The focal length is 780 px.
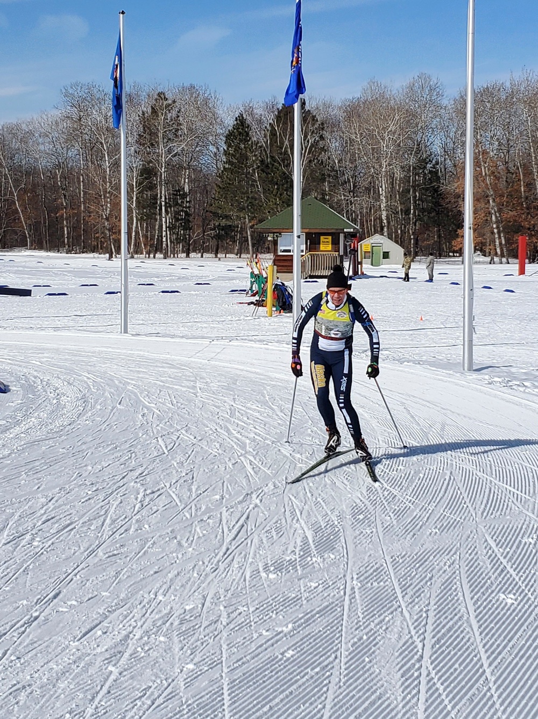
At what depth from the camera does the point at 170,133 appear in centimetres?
6581

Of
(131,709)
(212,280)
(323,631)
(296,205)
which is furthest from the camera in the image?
(212,280)

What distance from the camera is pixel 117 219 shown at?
65.1m

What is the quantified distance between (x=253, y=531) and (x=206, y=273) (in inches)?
1730

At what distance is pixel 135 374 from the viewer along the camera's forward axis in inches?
494

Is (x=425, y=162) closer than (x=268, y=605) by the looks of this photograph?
No

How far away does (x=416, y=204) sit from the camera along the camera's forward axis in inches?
2872

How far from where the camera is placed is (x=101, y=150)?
69250 mm

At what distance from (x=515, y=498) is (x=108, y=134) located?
64150 millimetres

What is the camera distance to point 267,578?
181 inches

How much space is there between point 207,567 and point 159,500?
142cm

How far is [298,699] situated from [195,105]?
239 feet

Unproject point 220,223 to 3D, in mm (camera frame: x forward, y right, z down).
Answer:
(68688, -4258, -12036)

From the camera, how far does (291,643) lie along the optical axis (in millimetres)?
3842

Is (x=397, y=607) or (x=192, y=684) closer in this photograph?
(x=192, y=684)

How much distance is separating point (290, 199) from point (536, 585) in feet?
199

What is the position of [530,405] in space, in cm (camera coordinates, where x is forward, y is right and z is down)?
(998, 335, 59)

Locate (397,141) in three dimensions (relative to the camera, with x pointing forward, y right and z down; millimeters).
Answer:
(69438, 11518, -19525)

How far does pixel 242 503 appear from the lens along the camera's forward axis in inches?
237

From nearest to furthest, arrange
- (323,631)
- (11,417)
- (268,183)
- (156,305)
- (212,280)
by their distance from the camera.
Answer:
(323,631) → (11,417) → (156,305) → (212,280) → (268,183)

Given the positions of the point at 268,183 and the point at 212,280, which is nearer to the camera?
the point at 212,280

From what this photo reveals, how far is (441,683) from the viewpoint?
3486 millimetres

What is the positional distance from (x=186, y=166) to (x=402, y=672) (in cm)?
6996
